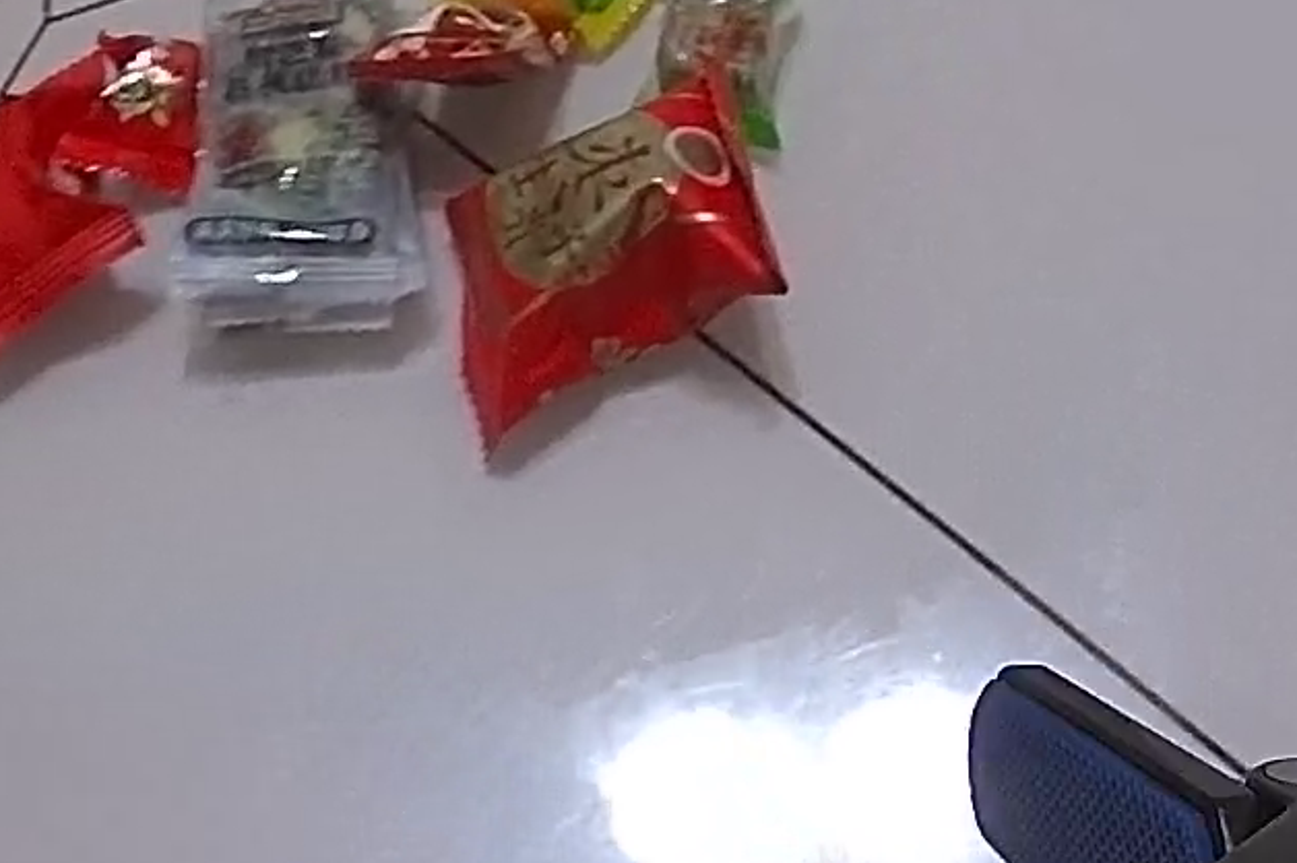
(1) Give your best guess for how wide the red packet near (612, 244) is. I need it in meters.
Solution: Around 0.038 meters.
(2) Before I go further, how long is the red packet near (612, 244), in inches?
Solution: Around 2.2 inches.
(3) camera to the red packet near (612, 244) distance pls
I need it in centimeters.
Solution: Around 25.3 centimeters.
